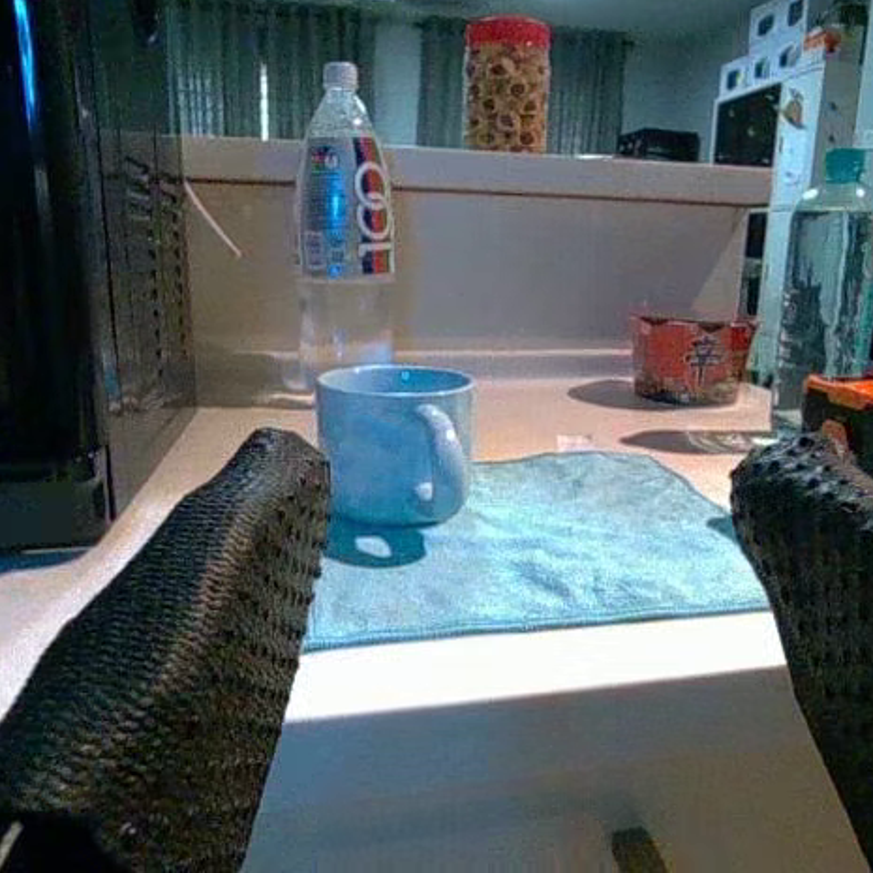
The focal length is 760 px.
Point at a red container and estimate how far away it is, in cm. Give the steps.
Position in the image: (689, 355)
Edge pixels: (634, 358), (748, 362)
Size in the image = √((748 - 634)² + (362 - 358)²) = 114 px
Real size ≈ 9.5 cm
Depth = focal length × real size / size in the image = 760 × 9.5 / 114 = 63.3 cm
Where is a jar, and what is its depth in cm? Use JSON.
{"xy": [507, 85], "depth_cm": 78.7}
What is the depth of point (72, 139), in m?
0.286
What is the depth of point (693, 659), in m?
0.246
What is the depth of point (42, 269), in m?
0.291
